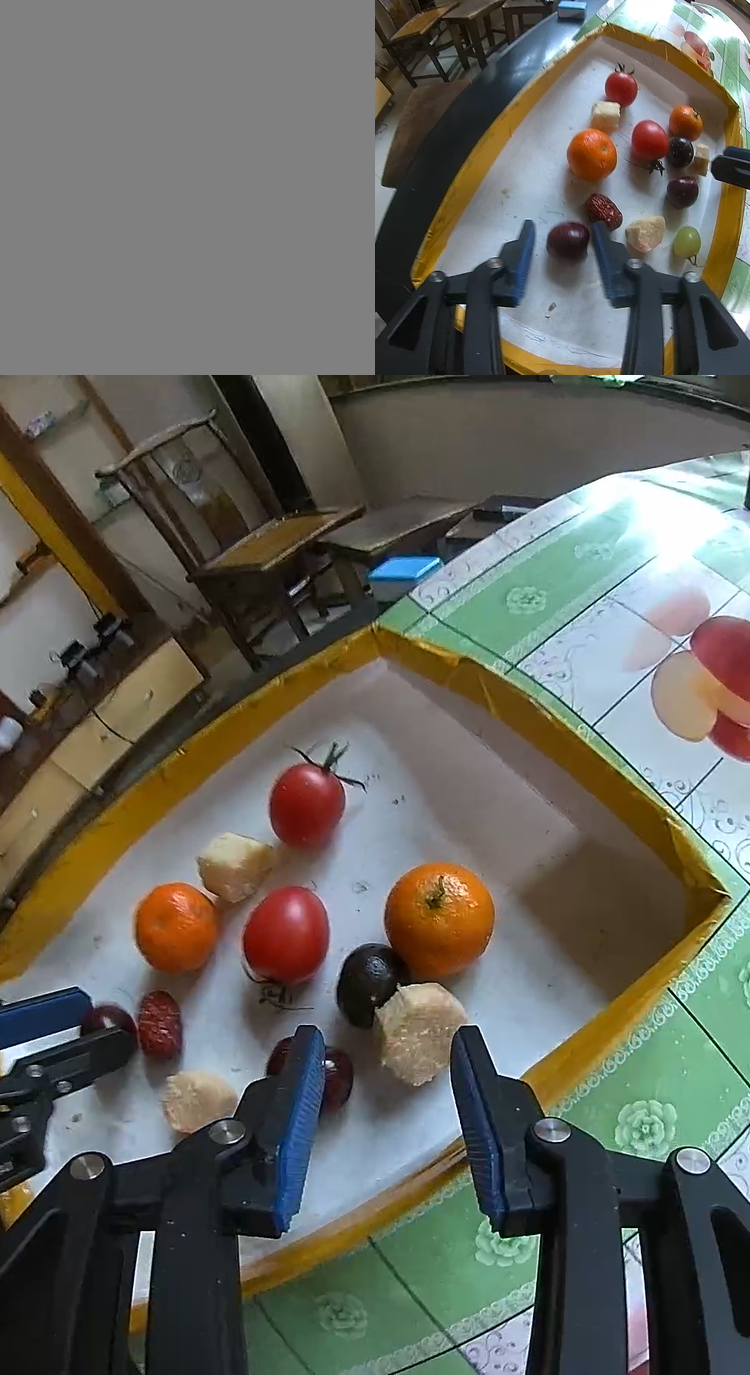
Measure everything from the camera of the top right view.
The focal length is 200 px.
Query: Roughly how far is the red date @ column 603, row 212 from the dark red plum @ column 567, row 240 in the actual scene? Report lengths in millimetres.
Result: 31 millimetres
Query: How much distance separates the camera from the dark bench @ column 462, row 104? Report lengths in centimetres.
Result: 16.8 centimetres
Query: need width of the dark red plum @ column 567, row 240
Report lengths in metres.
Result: 0.026 metres
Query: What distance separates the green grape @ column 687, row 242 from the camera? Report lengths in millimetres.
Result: 127 millimetres
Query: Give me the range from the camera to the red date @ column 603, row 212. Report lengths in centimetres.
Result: 12.9 centimetres
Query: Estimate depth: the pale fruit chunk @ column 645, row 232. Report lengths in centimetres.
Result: 12.7 centimetres
